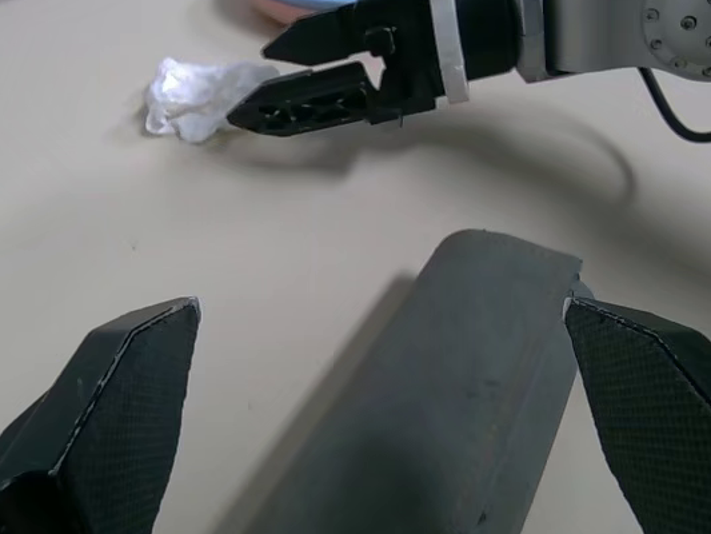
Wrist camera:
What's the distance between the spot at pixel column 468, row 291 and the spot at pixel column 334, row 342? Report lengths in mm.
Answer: 54 mm.
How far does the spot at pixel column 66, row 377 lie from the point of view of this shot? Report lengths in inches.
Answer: 2.6 in.
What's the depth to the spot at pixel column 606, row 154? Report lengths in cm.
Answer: 30.3 cm.
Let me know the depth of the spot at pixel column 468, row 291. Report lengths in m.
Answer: 0.181 m.
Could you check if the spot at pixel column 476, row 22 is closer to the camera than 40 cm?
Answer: Yep.
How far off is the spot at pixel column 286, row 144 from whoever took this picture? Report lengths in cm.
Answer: 29.0 cm.
